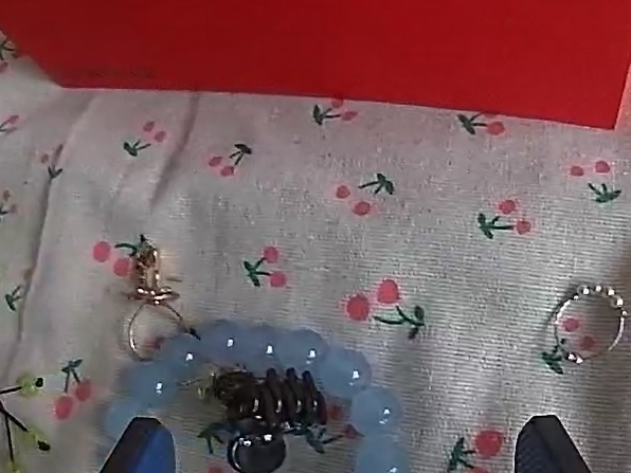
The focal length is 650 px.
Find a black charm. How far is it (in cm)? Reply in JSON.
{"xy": [276, 404], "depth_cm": 14.2}
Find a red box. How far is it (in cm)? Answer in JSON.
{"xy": [536, 41], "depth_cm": 12.8}
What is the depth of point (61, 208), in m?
0.184
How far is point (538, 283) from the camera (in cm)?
14.4
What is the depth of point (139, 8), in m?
0.149
